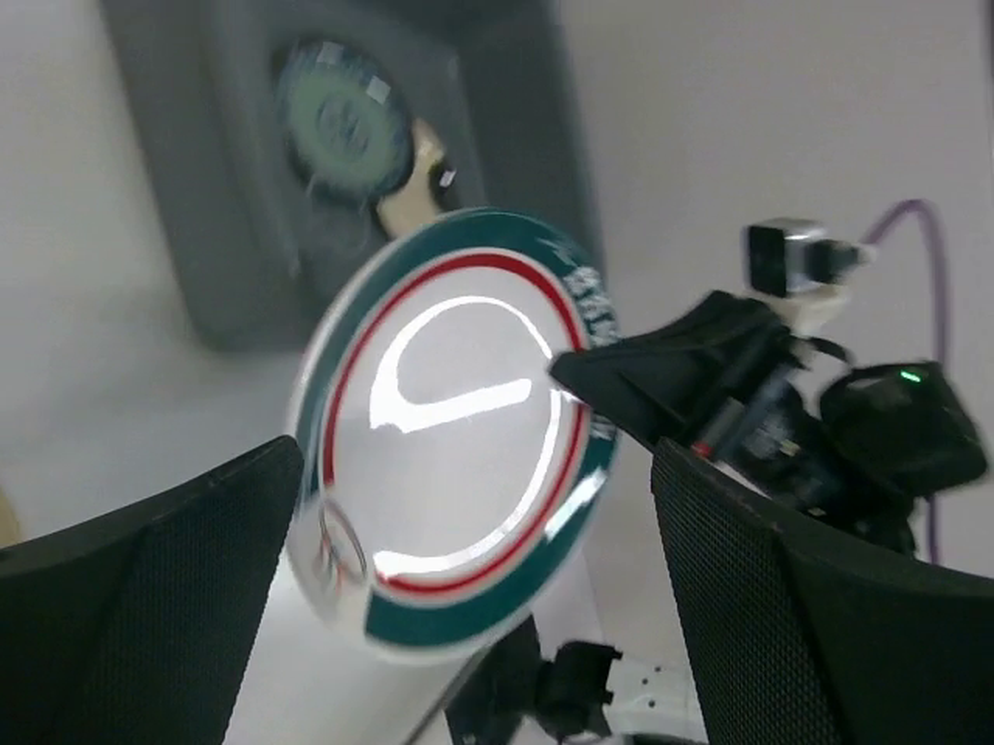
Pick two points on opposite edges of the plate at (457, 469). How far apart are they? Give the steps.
Physical size ≈ 19.2 cm
Edge pixels: (451, 213), (451, 657)
Size in pixels = 657 − 213 = 444 px
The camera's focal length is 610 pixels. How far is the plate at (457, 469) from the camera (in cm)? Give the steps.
Distance = focal length × physical size / size in pixels = 610 × 19.2 / 444 = 26.4 cm
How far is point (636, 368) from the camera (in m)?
0.328
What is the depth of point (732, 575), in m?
0.096
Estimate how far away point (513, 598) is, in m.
0.303
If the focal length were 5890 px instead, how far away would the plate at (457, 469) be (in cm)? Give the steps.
Distance = focal length × physical size / size in pixels = 5890 × 19.2 / 444 = 254.7 cm
